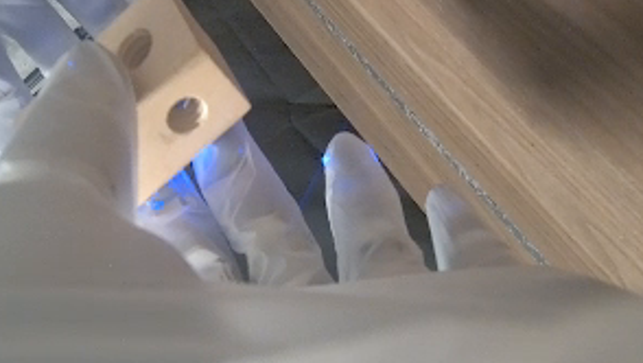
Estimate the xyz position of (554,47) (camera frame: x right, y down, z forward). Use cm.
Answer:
(7.4, -3.9, 16.8)

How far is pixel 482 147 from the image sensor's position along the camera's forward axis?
0.28 meters

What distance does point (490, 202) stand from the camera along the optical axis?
33.6cm

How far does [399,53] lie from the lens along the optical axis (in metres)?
0.31

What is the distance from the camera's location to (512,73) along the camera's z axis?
0.20 meters

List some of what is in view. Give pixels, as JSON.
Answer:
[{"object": "block", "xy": [160, 79]}]

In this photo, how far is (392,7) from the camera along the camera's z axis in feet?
0.88

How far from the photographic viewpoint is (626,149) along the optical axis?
166 millimetres

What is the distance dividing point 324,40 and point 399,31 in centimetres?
19.7

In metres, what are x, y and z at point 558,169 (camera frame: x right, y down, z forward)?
(0.101, -0.003, 0.218)

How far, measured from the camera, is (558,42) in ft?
0.54

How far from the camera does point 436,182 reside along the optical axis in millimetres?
439
